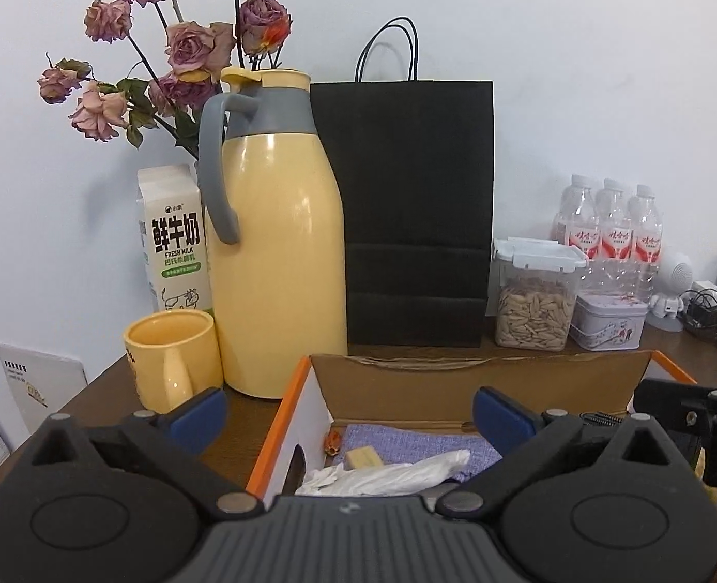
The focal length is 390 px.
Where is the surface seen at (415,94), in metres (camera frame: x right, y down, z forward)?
(0.068, -0.230, 0.406)

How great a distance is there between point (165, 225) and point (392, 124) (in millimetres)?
292

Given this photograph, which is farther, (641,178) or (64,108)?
(64,108)

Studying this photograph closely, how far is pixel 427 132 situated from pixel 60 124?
711 mm

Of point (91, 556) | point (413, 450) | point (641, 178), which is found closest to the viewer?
point (91, 556)

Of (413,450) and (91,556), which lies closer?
(91,556)

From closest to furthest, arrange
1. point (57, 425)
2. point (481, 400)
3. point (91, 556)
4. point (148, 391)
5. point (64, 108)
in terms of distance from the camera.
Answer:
point (91, 556), point (57, 425), point (481, 400), point (148, 391), point (64, 108)

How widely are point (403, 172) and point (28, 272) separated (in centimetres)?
86.3

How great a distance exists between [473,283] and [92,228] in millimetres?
683

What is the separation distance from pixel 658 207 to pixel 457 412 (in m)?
0.523

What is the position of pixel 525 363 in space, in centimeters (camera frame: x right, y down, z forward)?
(13.8, 5.9, 29.4)

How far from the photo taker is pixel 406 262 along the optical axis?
46.3cm

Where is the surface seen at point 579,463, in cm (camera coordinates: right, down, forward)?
(5.6, 4.3, 7.9)

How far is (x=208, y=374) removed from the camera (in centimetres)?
34.5

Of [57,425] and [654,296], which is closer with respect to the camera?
[57,425]

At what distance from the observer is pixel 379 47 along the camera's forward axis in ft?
1.576

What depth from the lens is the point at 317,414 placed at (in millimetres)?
289

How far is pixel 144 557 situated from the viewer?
4.0 cm

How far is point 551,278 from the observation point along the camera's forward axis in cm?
42.6

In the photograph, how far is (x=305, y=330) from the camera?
356 millimetres

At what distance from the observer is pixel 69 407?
1.042ft

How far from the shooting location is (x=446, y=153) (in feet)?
1.370

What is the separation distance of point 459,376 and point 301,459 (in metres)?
0.144
